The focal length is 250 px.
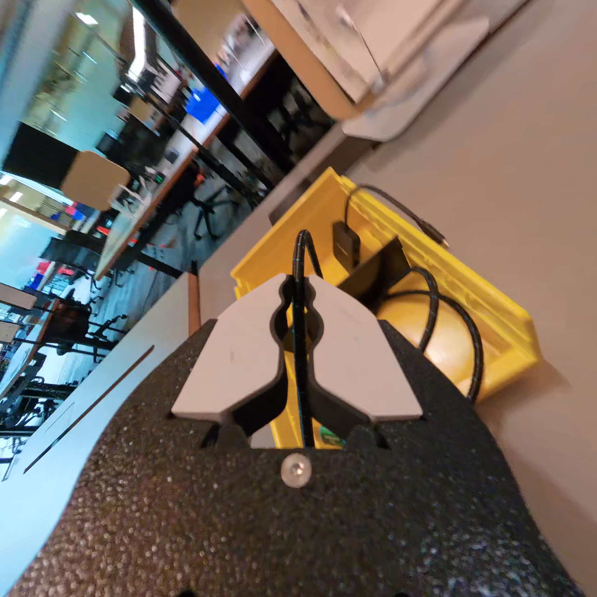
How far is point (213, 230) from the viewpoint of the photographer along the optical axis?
8.659ft

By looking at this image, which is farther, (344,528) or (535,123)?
(535,123)

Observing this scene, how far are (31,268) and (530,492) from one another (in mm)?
6903

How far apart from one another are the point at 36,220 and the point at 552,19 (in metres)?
7.009

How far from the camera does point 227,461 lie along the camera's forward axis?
0.165 feet

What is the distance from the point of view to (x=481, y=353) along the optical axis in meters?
0.198

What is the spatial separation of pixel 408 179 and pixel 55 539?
45.2 cm

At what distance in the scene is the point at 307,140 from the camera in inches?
80.23

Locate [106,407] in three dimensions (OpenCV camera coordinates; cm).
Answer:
(-53.7, 30.4, 70.0)

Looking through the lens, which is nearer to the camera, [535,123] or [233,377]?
[233,377]

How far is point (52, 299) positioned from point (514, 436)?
3971 mm

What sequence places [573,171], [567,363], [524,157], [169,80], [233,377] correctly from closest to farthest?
[233,377]
[567,363]
[573,171]
[524,157]
[169,80]

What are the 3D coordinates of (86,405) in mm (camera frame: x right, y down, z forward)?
(-678, 343, 802)

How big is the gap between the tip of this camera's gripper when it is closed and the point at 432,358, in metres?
0.201

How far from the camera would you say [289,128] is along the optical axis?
2.036 m

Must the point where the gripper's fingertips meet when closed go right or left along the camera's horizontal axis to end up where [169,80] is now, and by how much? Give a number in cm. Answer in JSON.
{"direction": "left", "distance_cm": 100.6}

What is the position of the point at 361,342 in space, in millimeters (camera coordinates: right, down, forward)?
(21, 15, 84)

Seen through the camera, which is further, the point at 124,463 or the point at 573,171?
the point at 573,171

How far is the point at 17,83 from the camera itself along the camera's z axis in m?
4.398

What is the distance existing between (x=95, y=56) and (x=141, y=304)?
15.770ft

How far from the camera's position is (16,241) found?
4.644 meters

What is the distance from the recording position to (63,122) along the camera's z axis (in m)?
4.588

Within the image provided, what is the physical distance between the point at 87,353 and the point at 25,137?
1821 millimetres

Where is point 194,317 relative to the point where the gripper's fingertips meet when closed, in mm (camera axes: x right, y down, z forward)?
(-252, 57, 466)

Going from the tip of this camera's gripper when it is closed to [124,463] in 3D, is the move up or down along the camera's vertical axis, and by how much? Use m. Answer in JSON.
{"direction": "down", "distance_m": 0.046}

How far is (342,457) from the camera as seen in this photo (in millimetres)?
51

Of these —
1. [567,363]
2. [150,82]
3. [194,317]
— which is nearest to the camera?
[567,363]
